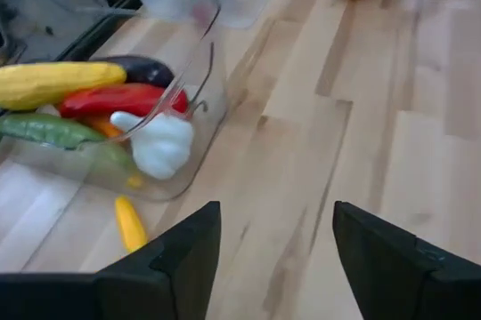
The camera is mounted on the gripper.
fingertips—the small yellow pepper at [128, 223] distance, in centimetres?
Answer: About 18.3 centimeters
